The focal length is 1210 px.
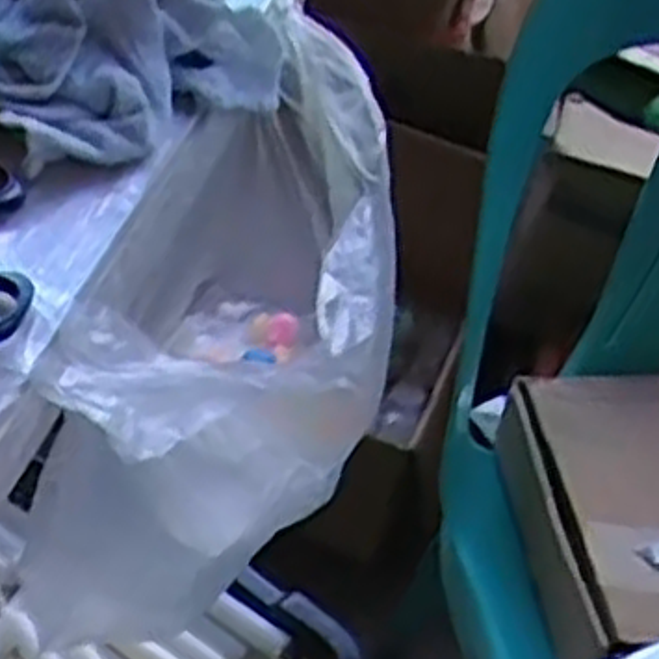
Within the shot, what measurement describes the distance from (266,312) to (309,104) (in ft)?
0.531

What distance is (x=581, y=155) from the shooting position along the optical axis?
113.8 cm

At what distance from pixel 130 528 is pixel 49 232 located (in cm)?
15.9

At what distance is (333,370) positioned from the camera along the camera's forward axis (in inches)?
22.47

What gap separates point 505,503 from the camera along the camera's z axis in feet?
2.837

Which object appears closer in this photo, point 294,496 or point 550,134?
point 294,496

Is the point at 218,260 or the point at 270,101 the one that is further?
the point at 218,260

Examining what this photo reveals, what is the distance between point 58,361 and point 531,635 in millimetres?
439

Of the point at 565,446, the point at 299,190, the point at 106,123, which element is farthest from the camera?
the point at 565,446

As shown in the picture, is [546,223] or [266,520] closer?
[266,520]

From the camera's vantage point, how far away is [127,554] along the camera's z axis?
60.2 cm

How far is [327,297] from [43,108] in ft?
0.537

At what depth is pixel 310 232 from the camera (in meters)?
0.749

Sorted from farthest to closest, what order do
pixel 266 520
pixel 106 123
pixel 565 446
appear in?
pixel 565 446
pixel 266 520
pixel 106 123

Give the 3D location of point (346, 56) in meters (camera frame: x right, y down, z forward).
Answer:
(0.008, -0.149, 0.676)

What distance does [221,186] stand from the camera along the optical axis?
0.738 m

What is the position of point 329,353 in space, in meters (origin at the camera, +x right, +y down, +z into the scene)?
(0.000, 0.011, 0.563)

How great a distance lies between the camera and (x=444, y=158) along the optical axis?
124.8 centimetres

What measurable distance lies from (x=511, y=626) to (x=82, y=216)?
434mm

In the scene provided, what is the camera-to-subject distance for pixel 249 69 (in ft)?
2.072

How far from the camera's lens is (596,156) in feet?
3.725

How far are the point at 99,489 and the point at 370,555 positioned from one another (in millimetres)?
653

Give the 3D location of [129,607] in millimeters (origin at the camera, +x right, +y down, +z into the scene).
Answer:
(-105, 146, 625)
